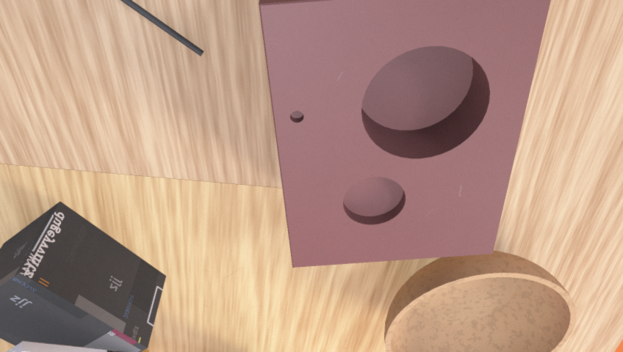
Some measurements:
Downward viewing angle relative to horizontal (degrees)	52
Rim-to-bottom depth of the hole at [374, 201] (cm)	0.6
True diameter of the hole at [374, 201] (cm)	2.8
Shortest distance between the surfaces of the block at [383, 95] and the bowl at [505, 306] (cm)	3.9
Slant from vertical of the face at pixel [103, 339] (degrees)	90
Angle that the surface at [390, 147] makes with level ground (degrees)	90
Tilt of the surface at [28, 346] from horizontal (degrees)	89
